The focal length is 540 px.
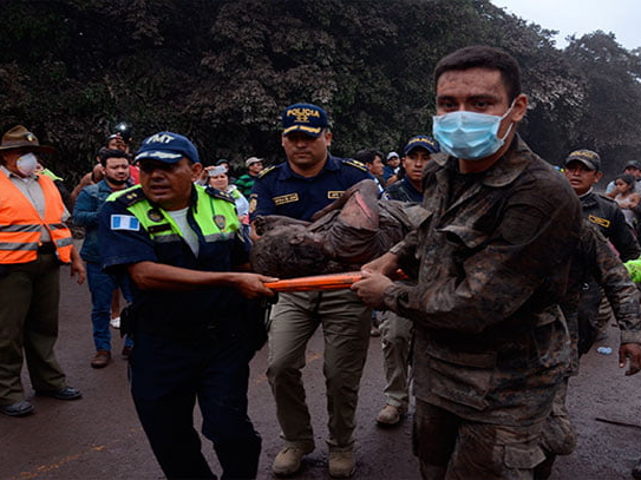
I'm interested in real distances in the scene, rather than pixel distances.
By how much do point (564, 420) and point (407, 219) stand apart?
1.51m

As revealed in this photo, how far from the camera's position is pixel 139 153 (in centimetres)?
262

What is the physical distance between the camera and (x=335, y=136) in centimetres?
1757

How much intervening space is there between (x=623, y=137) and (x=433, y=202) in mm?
33556

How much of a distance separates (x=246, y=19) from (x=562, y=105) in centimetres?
1695

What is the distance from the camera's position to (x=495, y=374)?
204 cm

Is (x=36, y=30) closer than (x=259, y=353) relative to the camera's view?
No

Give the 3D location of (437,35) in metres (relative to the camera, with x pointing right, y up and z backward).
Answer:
(4.28, 7.48, -19.90)

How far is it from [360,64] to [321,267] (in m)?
16.2

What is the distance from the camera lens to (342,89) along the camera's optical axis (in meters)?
16.6

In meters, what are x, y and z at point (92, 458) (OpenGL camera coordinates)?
(-1.57, -1.50, -3.71)

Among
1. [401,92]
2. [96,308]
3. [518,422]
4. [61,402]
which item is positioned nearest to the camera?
[518,422]

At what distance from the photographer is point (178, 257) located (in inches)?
106

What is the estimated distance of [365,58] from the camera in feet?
61.0

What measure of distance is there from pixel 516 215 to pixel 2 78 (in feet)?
42.1

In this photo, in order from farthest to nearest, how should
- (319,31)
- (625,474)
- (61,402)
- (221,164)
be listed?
(319,31) > (221,164) > (61,402) > (625,474)

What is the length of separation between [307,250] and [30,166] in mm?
2954

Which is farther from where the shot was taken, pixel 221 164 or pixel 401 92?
pixel 401 92

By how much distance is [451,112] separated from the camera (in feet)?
6.86

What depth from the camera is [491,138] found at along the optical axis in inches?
80.0

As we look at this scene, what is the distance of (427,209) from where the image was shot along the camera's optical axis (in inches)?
92.6

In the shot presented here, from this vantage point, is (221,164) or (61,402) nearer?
(61,402)

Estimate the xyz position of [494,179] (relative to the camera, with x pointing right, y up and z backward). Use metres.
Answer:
(0.65, 0.22, -2.03)
